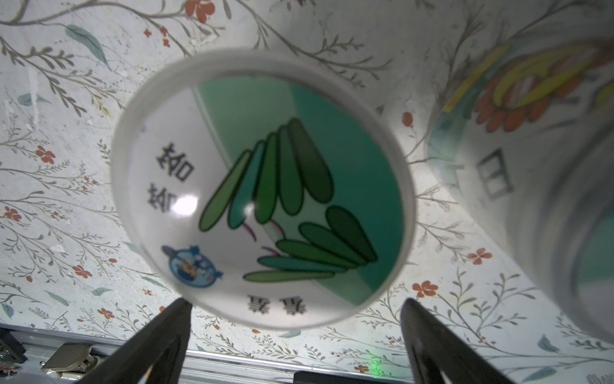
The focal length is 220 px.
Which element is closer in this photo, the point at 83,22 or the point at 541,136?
the point at 541,136

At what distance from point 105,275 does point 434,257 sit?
1.015 feet

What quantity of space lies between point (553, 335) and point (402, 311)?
20.4cm

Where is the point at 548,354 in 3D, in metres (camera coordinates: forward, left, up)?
(0.195, -0.227, -0.140)

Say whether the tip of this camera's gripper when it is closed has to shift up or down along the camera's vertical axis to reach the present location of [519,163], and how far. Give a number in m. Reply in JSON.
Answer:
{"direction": "up", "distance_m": 0.058}

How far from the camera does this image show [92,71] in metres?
0.133

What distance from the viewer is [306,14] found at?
10.9 cm

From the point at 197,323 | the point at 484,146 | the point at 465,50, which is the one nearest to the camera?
the point at 484,146

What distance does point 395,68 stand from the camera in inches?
4.50

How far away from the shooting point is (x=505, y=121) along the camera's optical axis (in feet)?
0.248

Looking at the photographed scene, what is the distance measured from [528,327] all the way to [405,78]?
226mm

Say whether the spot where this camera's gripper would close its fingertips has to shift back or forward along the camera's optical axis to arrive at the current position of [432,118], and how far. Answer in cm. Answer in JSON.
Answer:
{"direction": "forward", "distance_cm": 2.7}

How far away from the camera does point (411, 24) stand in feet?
0.346

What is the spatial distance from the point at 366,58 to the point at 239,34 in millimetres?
69

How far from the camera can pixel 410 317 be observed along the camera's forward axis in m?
0.090

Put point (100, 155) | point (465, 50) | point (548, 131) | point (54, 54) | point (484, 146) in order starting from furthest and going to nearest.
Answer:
point (100, 155)
point (54, 54)
point (465, 50)
point (484, 146)
point (548, 131)

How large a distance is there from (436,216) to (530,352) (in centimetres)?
17.5

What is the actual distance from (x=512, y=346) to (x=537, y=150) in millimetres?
235

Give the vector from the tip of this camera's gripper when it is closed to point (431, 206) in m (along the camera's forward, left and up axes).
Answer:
(0.051, -0.090, 0.040)

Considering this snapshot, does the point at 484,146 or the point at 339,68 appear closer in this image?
the point at 484,146

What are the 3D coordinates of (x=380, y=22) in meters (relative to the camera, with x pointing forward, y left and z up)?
(0.107, -0.041, 0.077)

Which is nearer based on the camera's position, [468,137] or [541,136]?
[541,136]

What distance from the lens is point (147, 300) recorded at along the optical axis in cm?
23.1

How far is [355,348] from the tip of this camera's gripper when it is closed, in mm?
179

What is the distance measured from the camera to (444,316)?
0.190 m

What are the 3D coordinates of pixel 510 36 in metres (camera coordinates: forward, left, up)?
(0.103, -0.102, 0.068)

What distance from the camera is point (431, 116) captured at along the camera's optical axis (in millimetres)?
122
